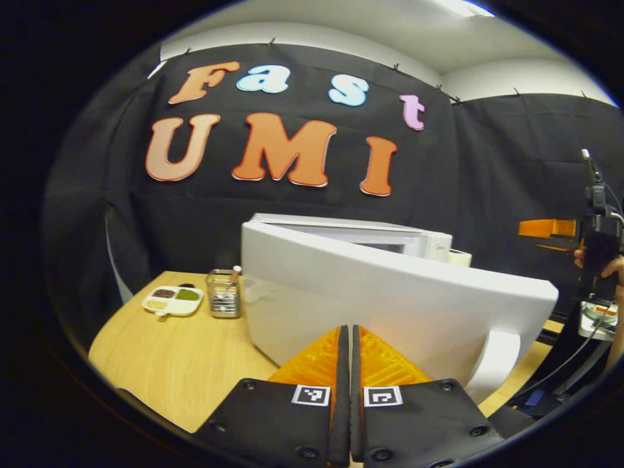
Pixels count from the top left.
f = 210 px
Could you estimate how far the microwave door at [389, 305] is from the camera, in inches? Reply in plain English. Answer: In this image, the depth of the microwave door at [389, 305] is roughly 4.9 inches.
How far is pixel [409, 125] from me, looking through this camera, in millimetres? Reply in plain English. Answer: The camera sees pixel [409, 125] at a depth of 901 millimetres.
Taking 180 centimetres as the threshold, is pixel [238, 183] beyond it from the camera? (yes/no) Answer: no
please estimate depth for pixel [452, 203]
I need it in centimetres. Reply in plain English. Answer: Along the camera's viewing axis, pixel [452, 203] is 101.9 centimetres out.
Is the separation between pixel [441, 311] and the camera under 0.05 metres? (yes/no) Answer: no
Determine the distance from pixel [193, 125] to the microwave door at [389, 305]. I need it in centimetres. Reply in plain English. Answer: The estimated distance from the microwave door at [389, 305] to pixel [193, 125] is 95.4 centimetres.
